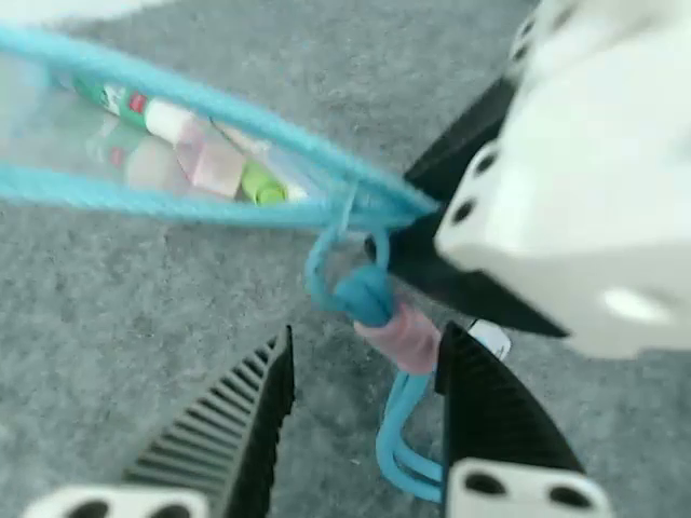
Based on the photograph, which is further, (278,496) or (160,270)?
(160,270)

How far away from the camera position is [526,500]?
68mm

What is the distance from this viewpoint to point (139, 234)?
0.258m

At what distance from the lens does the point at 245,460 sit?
84 mm

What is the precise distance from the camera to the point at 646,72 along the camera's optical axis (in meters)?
0.061

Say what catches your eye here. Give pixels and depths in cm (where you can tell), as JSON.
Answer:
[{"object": "small pink tag", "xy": [402, 336], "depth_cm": 13.8}, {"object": "blue pull cord", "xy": [362, 297]}]

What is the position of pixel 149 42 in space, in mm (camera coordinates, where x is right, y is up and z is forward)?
(-143, 161, 362)

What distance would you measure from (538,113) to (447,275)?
0.039m

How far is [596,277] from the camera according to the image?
0.224 ft

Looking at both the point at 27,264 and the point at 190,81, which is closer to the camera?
the point at 27,264

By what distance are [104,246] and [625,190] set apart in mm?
250

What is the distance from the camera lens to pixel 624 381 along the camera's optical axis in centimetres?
20.6

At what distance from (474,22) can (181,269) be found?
27.6 centimetres

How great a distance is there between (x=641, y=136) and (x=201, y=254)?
0.718 feet

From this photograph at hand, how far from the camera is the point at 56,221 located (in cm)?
26.4

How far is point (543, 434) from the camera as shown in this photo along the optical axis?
0.278ft

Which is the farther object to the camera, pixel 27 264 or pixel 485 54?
pixel 485 54

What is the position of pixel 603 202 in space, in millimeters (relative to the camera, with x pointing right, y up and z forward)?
(33, 7, 63)
